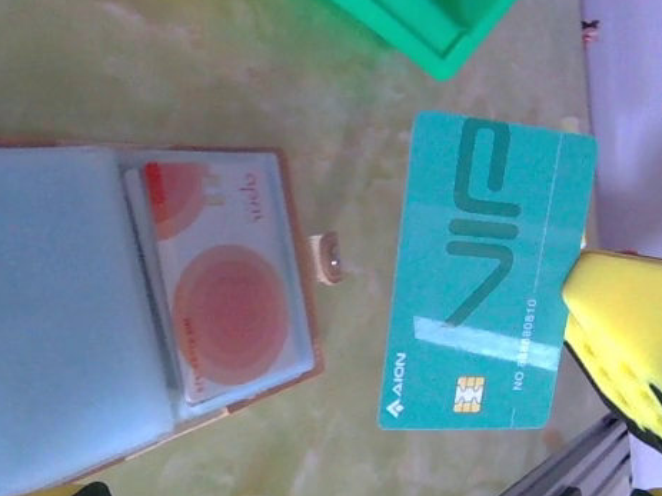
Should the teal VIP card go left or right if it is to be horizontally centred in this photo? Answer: Left
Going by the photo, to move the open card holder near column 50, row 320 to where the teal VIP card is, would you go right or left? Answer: Right
